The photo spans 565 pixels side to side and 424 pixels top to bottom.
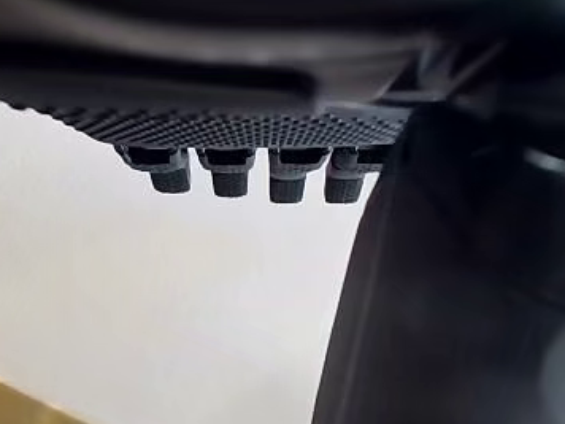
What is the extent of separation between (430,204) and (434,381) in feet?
0.066

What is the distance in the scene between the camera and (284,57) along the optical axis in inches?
2.21

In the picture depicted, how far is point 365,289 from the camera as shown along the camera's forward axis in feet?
0.204

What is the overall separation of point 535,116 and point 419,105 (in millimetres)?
13

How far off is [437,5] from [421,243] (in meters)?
0.026

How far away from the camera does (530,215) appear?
0.050 metres

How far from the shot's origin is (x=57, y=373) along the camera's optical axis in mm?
174

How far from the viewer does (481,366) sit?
5.1 centimetres

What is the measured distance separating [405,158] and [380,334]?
22 mm

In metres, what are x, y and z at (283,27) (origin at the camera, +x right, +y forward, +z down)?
(0.000, 0.052, -0.020)

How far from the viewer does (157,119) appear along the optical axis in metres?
0.075

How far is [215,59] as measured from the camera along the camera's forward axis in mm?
57

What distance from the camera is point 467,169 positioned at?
5.4cm

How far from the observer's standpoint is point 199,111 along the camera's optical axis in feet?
0.233

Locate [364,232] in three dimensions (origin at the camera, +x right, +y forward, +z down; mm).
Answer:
(11, 67, 3)

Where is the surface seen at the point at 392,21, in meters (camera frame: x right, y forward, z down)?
(0.011, 0.051, -0.020)

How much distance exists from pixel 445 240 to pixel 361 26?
26 mm
